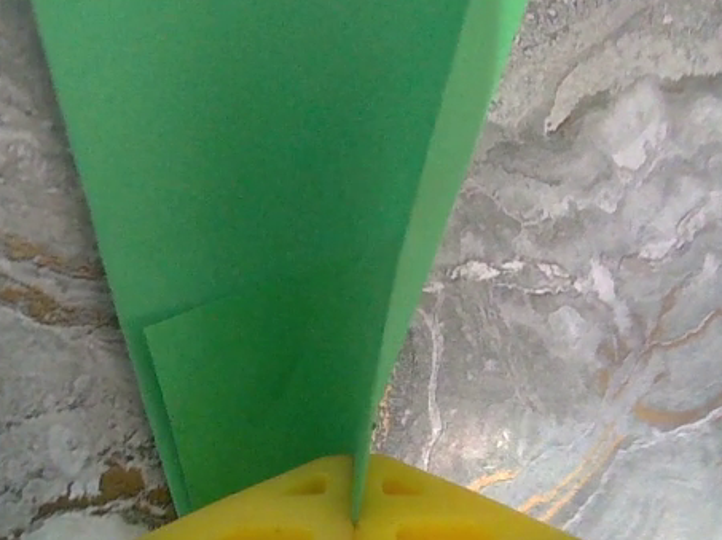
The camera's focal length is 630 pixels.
Side offset from my fingertips to the green paper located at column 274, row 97? left 1.2 cm
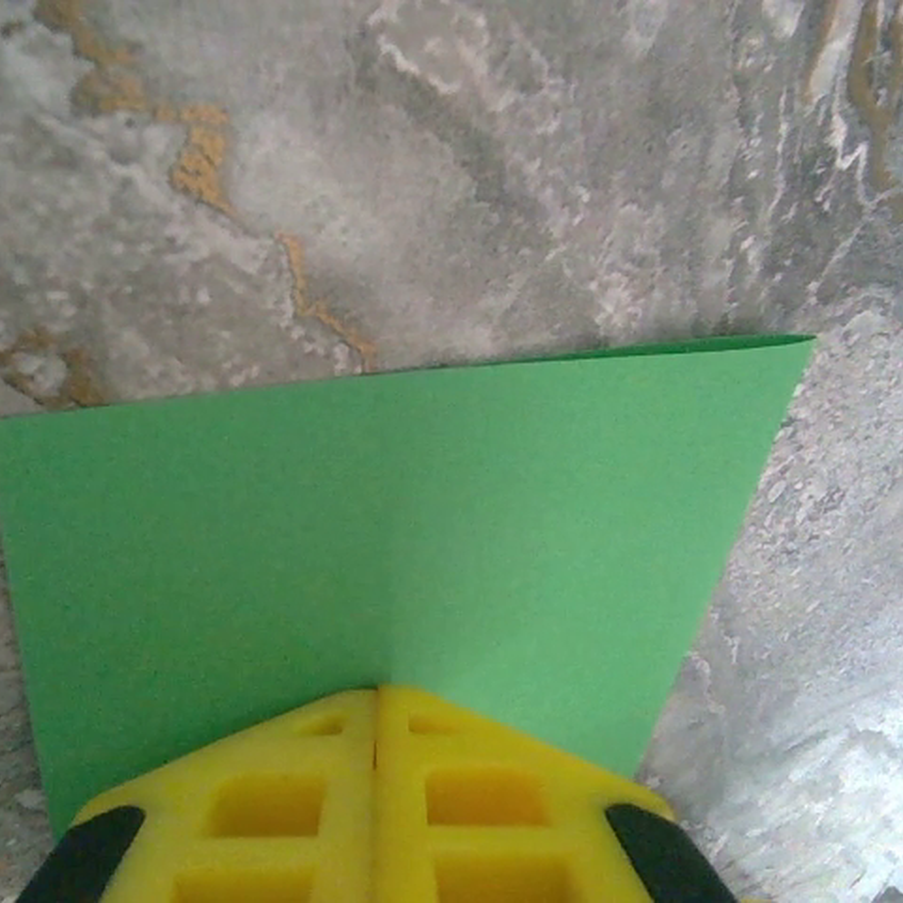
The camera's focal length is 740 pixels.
Side offset from my fingertips to the green sheet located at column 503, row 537? right 1.6 cm
